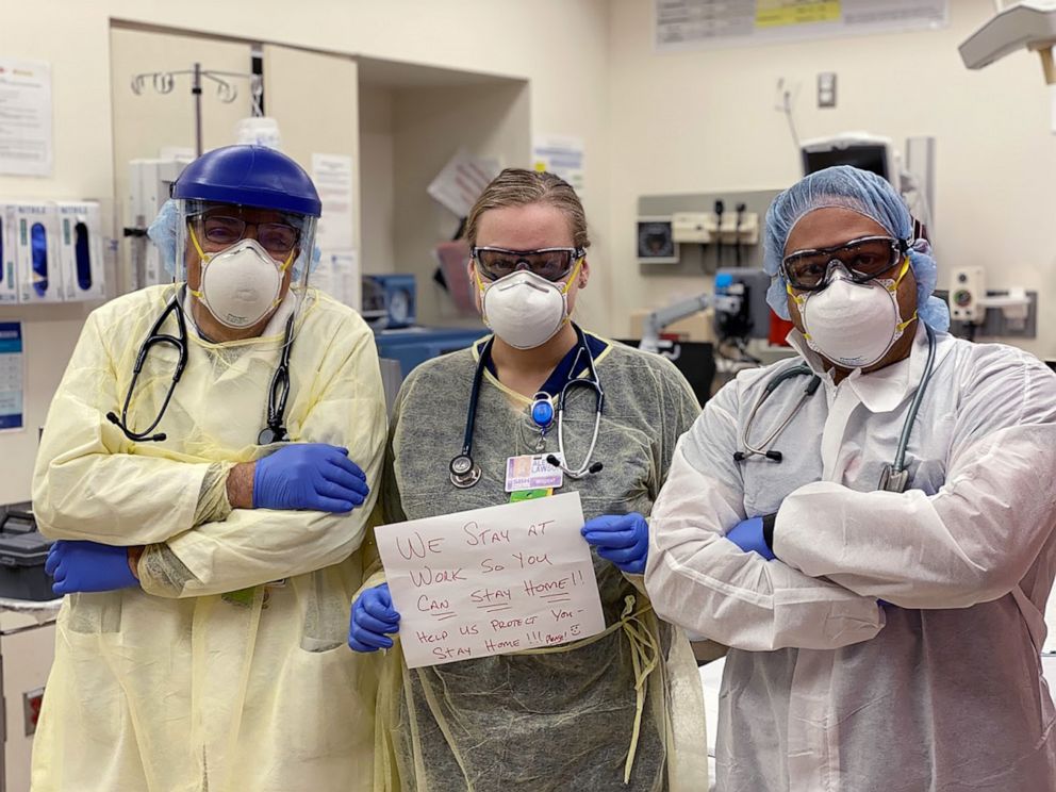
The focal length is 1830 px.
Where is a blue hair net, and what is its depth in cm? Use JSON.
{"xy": [863, 203], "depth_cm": 222.1}
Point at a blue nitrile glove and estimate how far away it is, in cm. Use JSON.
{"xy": [309, 479], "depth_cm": 250.8}
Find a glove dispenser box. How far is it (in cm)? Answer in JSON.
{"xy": [37, 252], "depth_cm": 403.7}
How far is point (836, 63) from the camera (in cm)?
576.2
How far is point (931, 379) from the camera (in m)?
2.202
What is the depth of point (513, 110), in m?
5.882
